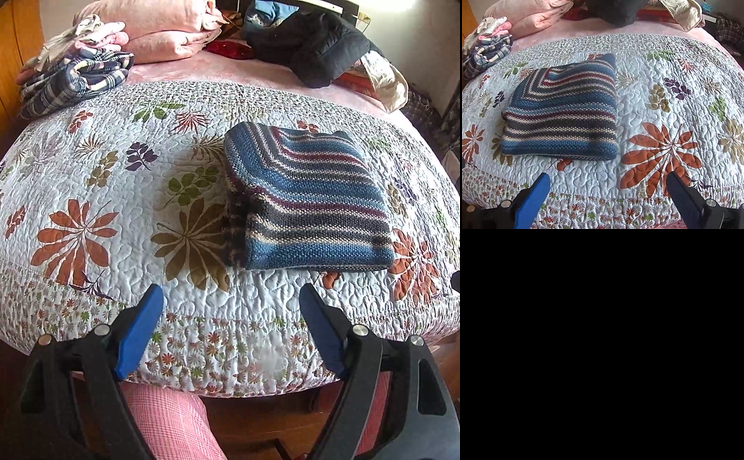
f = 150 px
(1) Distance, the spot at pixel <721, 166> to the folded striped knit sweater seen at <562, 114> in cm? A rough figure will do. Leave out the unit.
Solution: 35
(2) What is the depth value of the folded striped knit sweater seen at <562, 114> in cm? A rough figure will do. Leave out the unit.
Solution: 28
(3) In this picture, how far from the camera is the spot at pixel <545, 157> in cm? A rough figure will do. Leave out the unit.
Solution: 29
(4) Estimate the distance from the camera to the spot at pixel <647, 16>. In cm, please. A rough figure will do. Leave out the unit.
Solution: 75
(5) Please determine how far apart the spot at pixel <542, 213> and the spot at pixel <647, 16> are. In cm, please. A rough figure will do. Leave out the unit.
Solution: 106
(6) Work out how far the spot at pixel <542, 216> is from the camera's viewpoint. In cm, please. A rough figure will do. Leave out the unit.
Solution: 21
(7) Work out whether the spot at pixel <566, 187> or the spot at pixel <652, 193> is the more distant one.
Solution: spot at pixel <566, 187>
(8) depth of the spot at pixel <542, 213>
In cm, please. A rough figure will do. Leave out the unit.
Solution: 21
